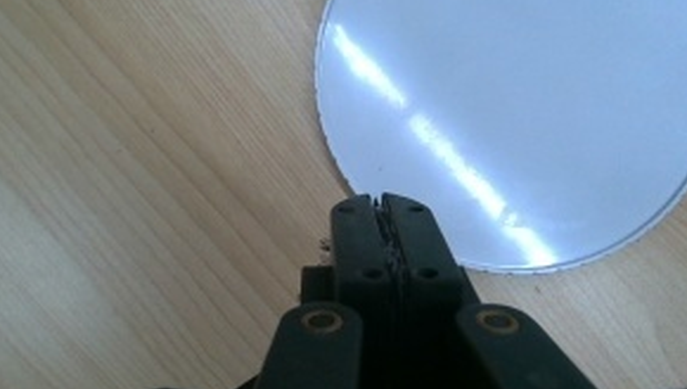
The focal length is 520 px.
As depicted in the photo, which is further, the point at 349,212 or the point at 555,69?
the point at 555,69

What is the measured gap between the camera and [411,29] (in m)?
0.221

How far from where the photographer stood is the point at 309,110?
230 mm

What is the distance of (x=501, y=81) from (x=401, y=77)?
4.2 cm

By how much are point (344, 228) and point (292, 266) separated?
13.0 cm

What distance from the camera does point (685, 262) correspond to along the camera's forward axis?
0.225 meters

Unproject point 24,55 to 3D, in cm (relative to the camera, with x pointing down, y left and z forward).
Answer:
(-6.4, 14.7, 23.4)

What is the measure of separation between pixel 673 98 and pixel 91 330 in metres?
0.273

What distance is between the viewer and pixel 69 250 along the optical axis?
0.231 metres

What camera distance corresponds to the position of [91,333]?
230mm

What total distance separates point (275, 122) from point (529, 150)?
11.0 centimetres

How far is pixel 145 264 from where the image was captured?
23.0 centimetres

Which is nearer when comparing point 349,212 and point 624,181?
point 349,212

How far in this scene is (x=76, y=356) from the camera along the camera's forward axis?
9.04 inches

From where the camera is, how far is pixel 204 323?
229mm

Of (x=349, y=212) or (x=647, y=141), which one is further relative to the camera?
(x=647, y=141)

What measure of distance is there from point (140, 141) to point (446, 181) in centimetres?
13.7

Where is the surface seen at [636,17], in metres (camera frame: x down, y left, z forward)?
(-0.074, -0.122, 0.218)

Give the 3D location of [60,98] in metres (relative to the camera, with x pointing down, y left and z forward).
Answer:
(-0.044, 0.130, 0.233)

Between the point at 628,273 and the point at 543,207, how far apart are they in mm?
51

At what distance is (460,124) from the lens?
0.218m
